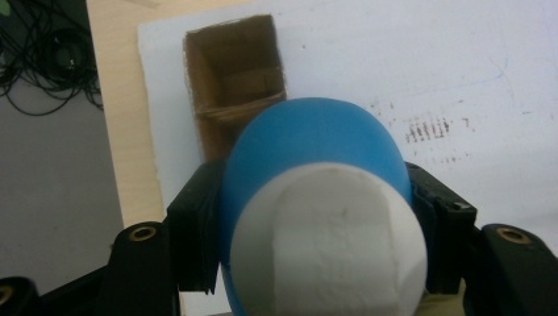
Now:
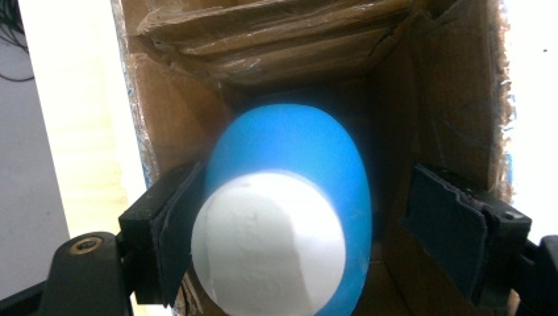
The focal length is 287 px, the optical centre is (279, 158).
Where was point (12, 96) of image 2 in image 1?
[29, 127]
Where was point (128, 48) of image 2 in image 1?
[195, 118]
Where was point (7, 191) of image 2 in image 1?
[18, 209]
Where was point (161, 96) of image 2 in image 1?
[202, 131]
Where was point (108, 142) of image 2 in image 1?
[149, 155]
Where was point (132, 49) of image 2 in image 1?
[196, 119]
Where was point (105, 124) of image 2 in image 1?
[148, 144]
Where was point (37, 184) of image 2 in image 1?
[46, 202]
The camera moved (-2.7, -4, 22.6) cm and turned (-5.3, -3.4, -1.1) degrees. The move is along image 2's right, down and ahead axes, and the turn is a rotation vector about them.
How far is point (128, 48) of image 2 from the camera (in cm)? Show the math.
Same point in image 1: (195, 118)
Lens distortion: small
With the camera's turn undone = (195, 118) rotated by (5.3, 3.4, 1.1) degrees = (213, 90)
Disparity in x = 213 - 128 = 85 px
Pixels from centre = 213 - 279 = -66 px
Depth = (focal length · move right - pixels from centre · move ahead) / disparity = (287 · (-2.7) - (-66) · 22.6) / 85 = (-774.9 - (-1491.6)) / 85 = 716.7 / 85 = 8.4 cm
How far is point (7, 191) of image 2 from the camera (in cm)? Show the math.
Same point in image 1: (18, 209)
Lens distortion: small
With the camera's turn undone = (18, 209) rotated by (5.3, 3.4, 1.1) degrees = (49, 176)
Disparity in x = 49 - 7 = 42 px
Pixels from centre = 49 - 279 = -230 px
Depth = (focal length · move right - pixels from centre · move ahead) / disparity = (287 · (-2.7) - (-230) · 22.6) / 42 = (-774.9 - (-5198)) / 42 = 4423.1 / 42 = 105.3 cm
